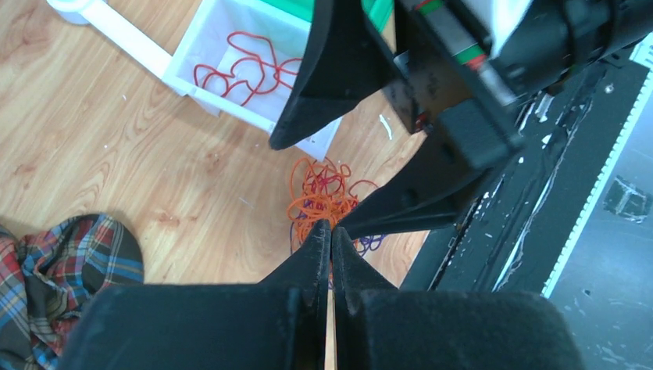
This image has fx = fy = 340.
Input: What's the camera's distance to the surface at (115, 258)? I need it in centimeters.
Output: 38.2 centimeters from the camera.
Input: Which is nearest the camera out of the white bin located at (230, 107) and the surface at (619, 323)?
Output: That's the white bin located at (230, 107).
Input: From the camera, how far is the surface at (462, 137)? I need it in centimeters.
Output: Depth: 10.0 centimeters.
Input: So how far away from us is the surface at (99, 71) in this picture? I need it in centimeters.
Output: The camera is 42.1 centimeters from the surface at (99, 71).
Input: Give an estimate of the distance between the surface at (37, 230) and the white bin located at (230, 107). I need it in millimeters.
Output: Somewhere around 287 millimeters.
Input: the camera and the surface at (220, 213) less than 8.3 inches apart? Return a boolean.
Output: False
